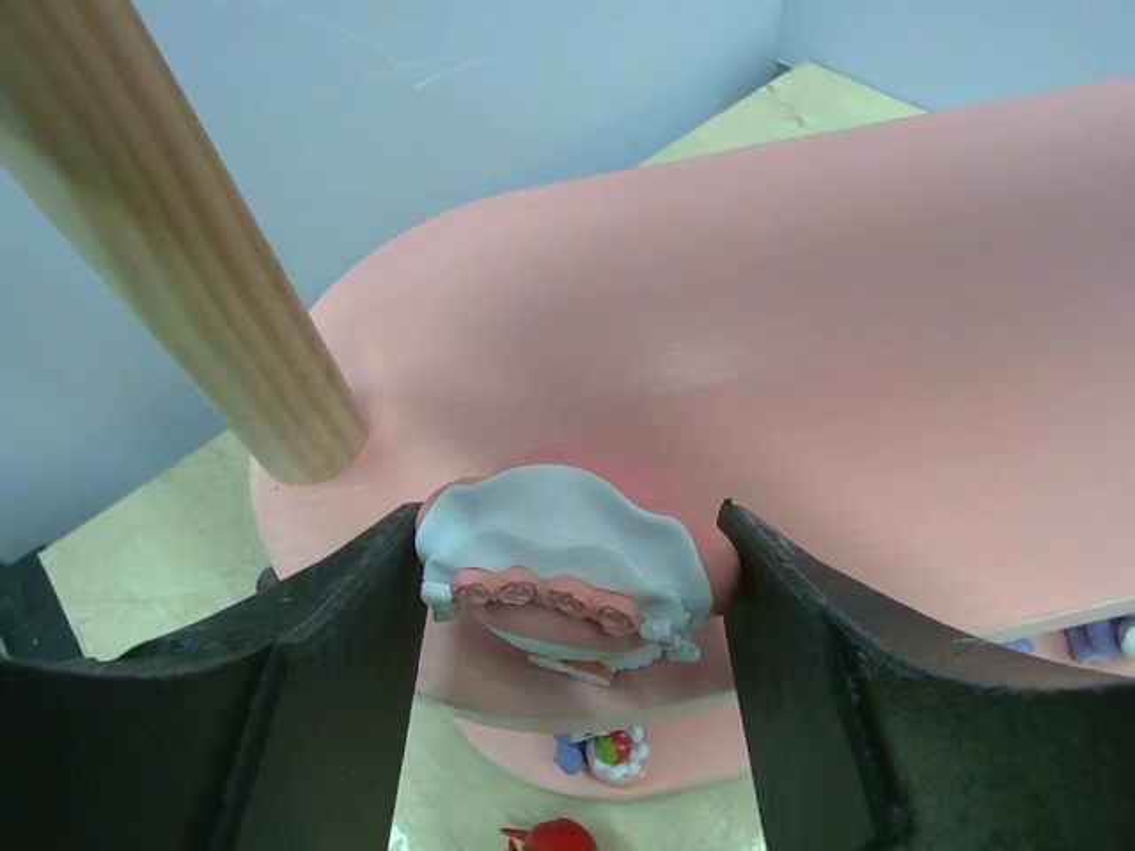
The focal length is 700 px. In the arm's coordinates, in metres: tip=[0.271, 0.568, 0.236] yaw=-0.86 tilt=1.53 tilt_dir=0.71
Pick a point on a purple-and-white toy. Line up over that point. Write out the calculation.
Purple-and-white toy: at (610, 752)
Going straight down, the gripper lands at: (583, 563)
Error right in the image ~ -0.001 m
Error up in the image ~ -0.011 m
Image right, in the arm's axes = (cos(yaw), sin(yaw)) = (cos(-0.86), sin(-0.86)) = (0.652, -0.758)
Image up, in the arm's axes = (-sin(yaw), cos(yaw)) = (0.758, 0.652)
Move = error right * image right + error up * image up = -0.001 * (0.652, -0.758) + (-0.011) * (0.758, 0.652) = (-0.009, -0.006) m
Goal = tip + move = (0.271, 0.568) + (-0.009, -0.006) = (0.262, 0.562) m
Length of the move = sqrt((-0.009)**2 + (-0.006)**2) = 0.011 m
Already lined up (within 0.02 m)? 0.011 < 0.02, so yes
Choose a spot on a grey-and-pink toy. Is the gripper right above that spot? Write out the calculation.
Grey-and-pink toy: at (564, 564)
Going straight down, the gripper lands at: (583, 563)
Error right in the image ~ 0.001 m
Error up in the image ~ -0.026 m
Image right, in the arm's axes = (cos(yaw), sin(yaw)) = (cos(-0.86), sin(-0.86)) = (0.652, -0.758)
Image up, in the arm's axes = (-sin(yaw), cos(yaw)) = (0.758, 0.652)
Move = error right * image right + error up * image up = 0.001 * (0.652, -0.758) + (-0.026) * (0.758, 0.652) = (-0.019, -0.018) m
Goal = tip + move = (0.271, 0.568) + (-0.019, -0.018) = (0.252, 0.550) m
Length of the move = sqrt((-0.019)**2 + (-0.018)**2) = 0.026 m
Lined up (within 0.02 m)? 0.026 >= 0.02, so no
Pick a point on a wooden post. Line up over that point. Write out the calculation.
Wooden post: at (178, 249)
Going straight down, the gripper lands at: (583, 563)
Error right in the image ~ -0.064 m
Error up in the image ~ 0.022 m
Image right, in the arm's axes = (cos(yaw), sin(yaw)) = (cos(-0.86), sin(-0.86)) = (0.652, -0.758)
Image up, in the arm's axes = (-sin(yaw), cos(yaw)) = (0.758, 0.652)
Move = error right * image right + error up * image up = -0.064 * (0.652, -0.758) + 0.022 * (0.758, 0.652) = (-0.025, 0.063) m
Goal = tip + move = (0.271, 0.568) + (-0.025, 0.063) = (0.246, 0.631) m
Length of the move = sqrt((-0.025)**2 + 0.063**2) = 0.068 m
Already lined up (within 0.02 m)? 0.068 >= 0.02, so no
